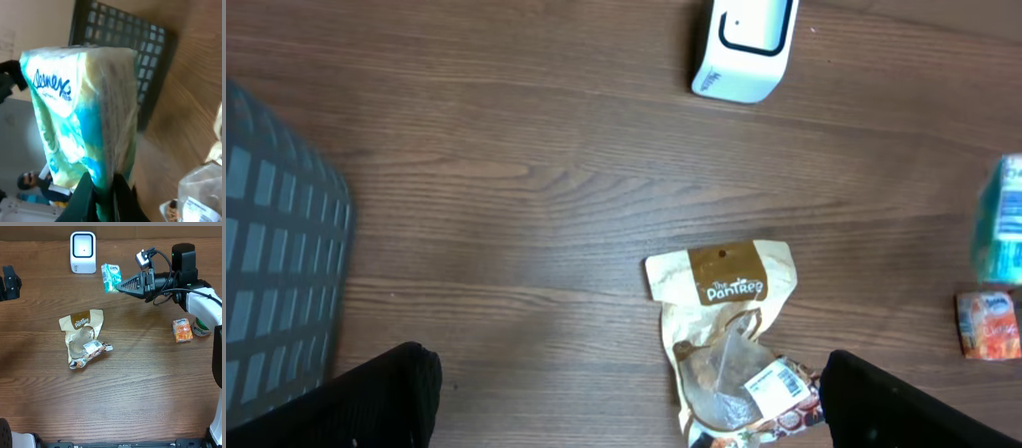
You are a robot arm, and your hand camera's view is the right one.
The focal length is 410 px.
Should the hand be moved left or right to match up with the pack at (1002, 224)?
right
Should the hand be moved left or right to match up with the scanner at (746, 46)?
right
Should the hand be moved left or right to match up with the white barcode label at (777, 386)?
right
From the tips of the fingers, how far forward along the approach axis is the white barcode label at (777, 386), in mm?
196
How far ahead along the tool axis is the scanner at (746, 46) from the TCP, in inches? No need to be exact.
15
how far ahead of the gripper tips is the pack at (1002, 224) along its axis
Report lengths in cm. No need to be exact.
16
